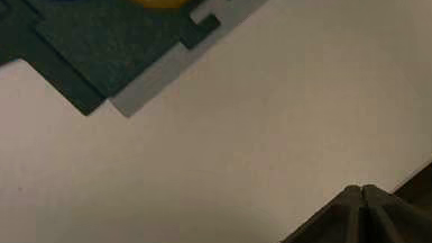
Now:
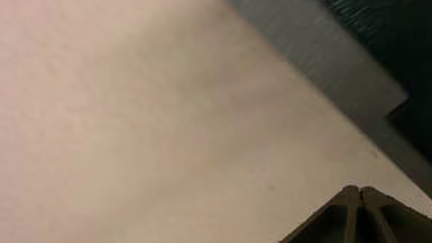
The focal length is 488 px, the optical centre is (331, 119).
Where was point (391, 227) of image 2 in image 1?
on the gripper
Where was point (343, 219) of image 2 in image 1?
on the gripper
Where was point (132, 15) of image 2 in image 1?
out of view
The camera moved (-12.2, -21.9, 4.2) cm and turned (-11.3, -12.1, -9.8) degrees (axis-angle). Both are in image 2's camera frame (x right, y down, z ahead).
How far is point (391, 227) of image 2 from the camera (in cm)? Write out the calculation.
In image 1: it moves with the camera, so can't triangulate
Depth ≈ 10.8 cm
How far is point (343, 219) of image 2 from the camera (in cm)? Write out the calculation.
In image 1: it moves with the camera, so can't triangulate
Depth ≈ 11.1 cm
